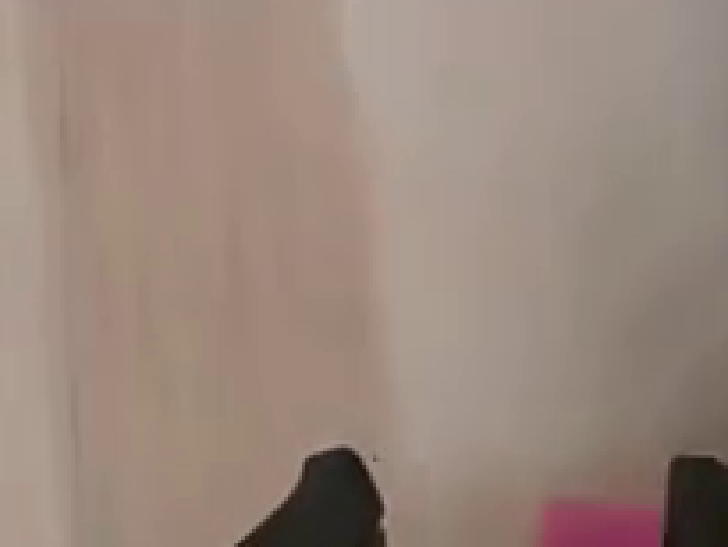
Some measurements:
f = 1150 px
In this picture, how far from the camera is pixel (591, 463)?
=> Somewhere near 0.130 metres.
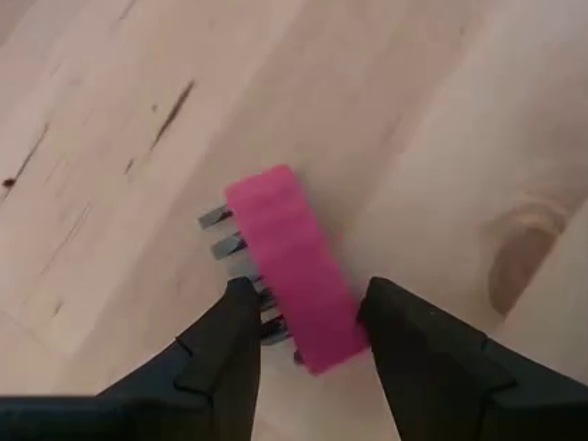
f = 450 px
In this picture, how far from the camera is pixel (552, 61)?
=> Somewhere near 0.109 metres.
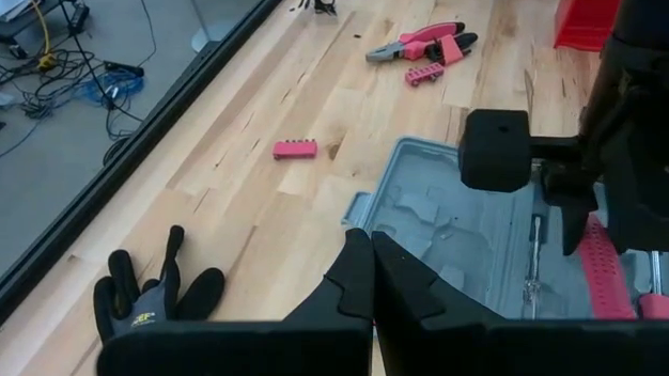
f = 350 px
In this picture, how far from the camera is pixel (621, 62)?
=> Somewhere near 0.165 metres.
